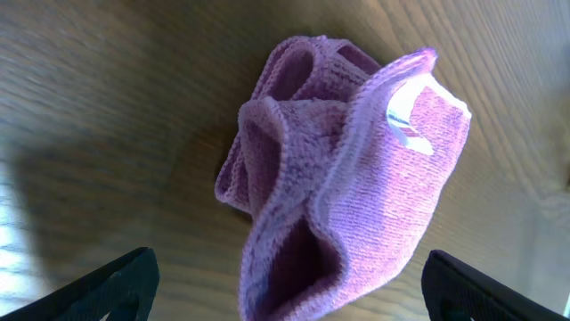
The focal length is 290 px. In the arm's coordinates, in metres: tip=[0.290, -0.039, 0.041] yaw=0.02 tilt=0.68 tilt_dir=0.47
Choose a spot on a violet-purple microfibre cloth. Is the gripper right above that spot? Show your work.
Violet-purple microfibre cloth: pixel (335, 186)
Spot straight below the gripper: (272, 254)
Offset right in the image ~ 0.023 m
Offset up in the image ~ 0.022 m
Image right, in the arm's axes = (cos(yaw), sin(yaw)) = (cos(0.02), sin(0.02)) = (1.000, 0.020)
Image up, in the arm's axes = (-sin(yaw), cos(yaw)) = (-0.020, 1.000)
Move = offset right * image right + offset up * image up = 0.023 * (1.000, 0.020) + 0.022 * (-0.020, 1.000) = (0.023, 0.022) m
Target = tip + move = (0.290, -0.039) + (0.023, 0.022) = (0.313, -0.017) m
Distance to move = sqrt(0.023**2 + 0.022**2) = 0.032 m
Lined up (within 0.02 m)? 0.032 >= 0.02, so no
